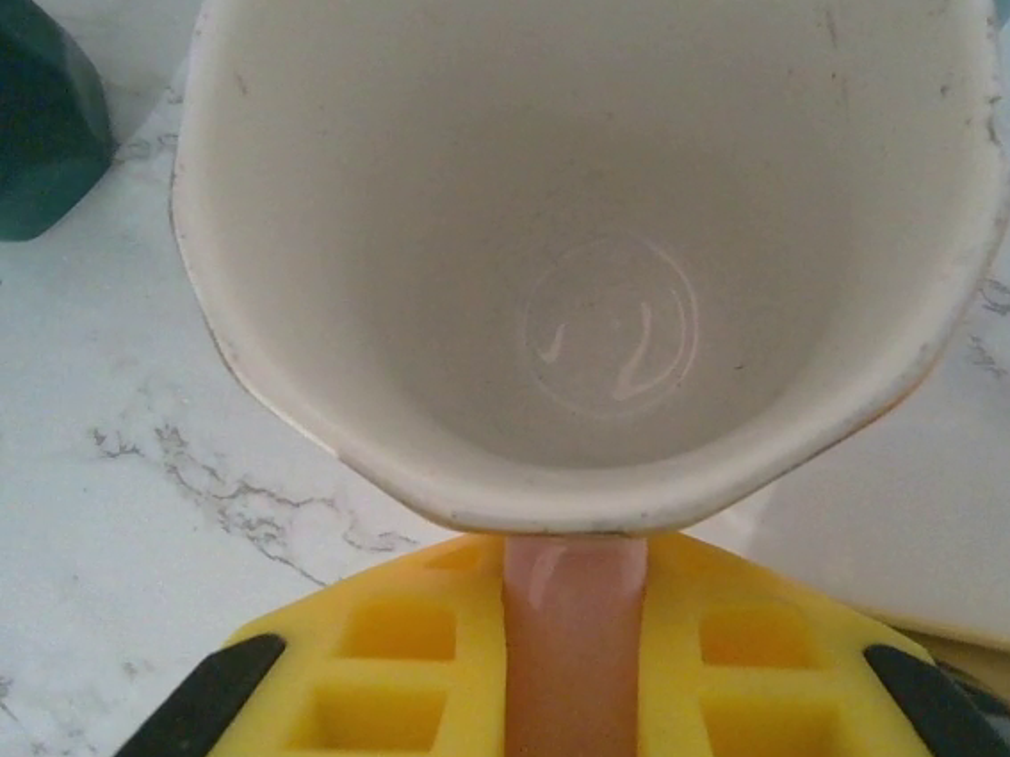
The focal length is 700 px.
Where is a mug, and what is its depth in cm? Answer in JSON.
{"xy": [588, 228], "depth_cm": 13.5}
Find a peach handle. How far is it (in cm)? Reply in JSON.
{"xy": [570, 638], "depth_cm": 7.5}
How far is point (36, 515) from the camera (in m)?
0.191
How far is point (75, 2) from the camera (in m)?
0.220
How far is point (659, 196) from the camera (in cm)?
12.5
